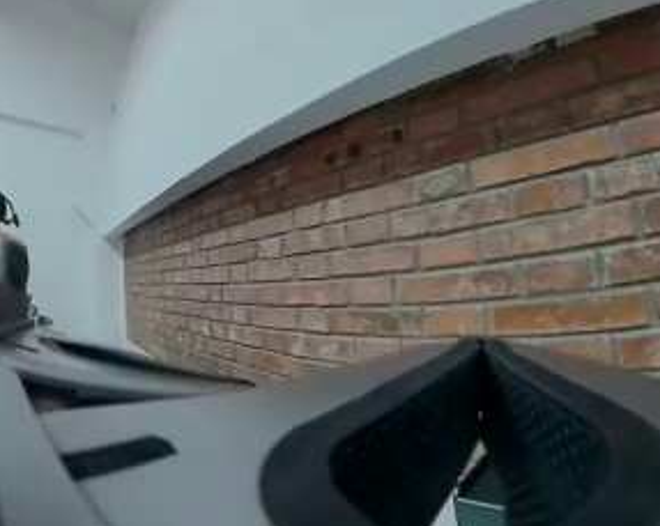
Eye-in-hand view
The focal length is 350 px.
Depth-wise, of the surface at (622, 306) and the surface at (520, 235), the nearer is the surface at (622, 306).
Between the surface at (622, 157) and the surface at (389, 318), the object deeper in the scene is the surface at (389, 318).
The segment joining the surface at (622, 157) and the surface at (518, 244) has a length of 201 millimetres.
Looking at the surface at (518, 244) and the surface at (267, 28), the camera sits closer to the surface at (518, 244).
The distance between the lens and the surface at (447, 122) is 548 millimetres.
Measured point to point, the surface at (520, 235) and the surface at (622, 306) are 179 millimetres apart.
